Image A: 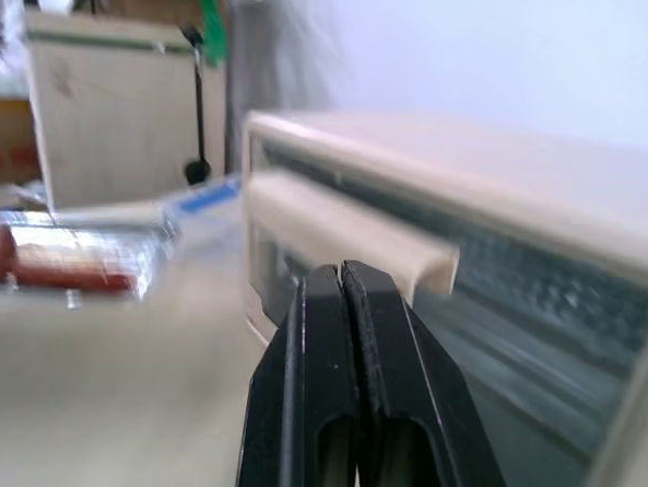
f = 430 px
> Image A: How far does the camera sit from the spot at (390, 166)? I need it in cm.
21.6
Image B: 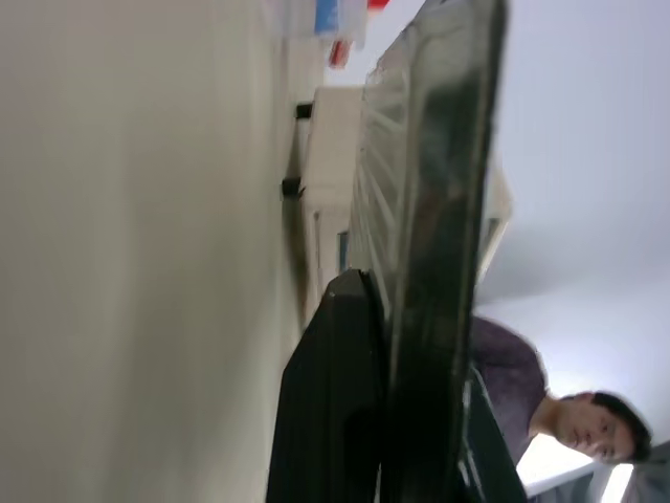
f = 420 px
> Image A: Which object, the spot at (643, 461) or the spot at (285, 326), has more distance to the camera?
spot at (643, 461)
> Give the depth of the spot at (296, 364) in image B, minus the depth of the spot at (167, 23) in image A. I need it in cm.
-82.2
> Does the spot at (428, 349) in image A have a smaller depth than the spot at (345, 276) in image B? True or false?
true
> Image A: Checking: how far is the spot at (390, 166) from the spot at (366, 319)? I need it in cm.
15.7
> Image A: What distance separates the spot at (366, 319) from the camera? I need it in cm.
7.0
